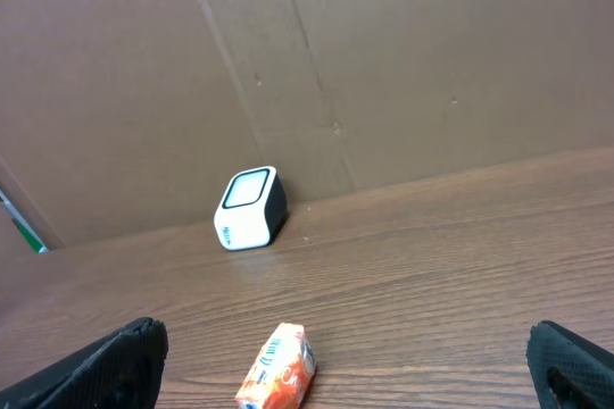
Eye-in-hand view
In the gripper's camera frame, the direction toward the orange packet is down.
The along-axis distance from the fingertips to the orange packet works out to 13cm.
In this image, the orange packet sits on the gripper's left.
